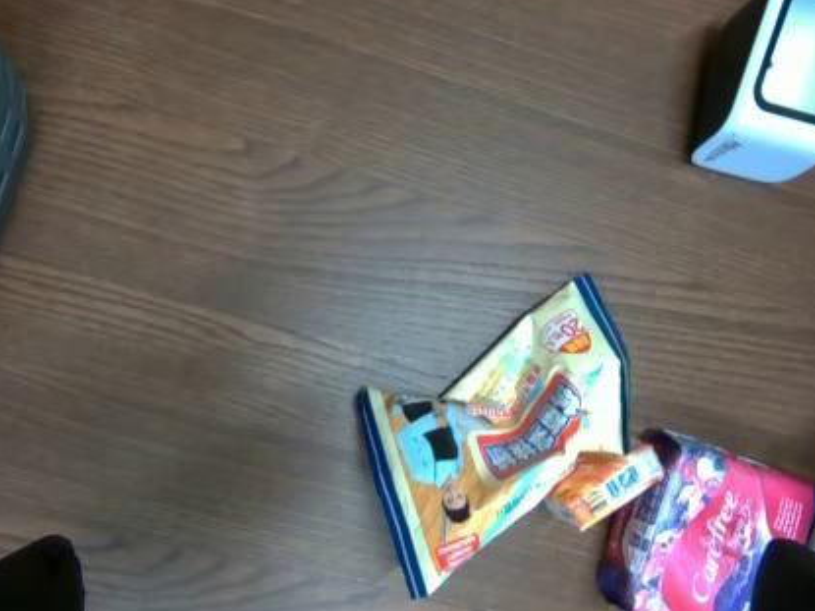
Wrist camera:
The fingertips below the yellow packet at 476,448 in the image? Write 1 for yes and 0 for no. 1
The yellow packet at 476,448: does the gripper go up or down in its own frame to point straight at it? down
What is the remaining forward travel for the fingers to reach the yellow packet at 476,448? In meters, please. 0.278 m
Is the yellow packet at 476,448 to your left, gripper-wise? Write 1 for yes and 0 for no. 0
